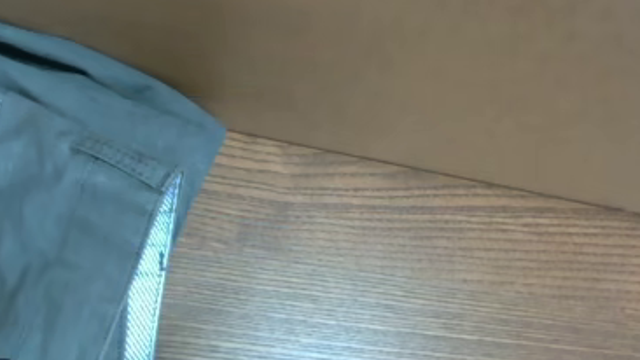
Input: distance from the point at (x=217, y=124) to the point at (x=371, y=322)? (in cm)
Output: approx 16.7 centimetres
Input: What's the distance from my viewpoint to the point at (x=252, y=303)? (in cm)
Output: Depth: 36.7 centimetres.
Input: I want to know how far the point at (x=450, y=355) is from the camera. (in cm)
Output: 39.4 centimetres from the camera.
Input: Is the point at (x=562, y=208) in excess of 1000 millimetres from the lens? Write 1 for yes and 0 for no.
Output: 0
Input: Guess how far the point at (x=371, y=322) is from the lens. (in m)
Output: Looks like 0.386 metres.
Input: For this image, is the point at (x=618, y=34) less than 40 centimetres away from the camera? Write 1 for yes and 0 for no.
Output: 1
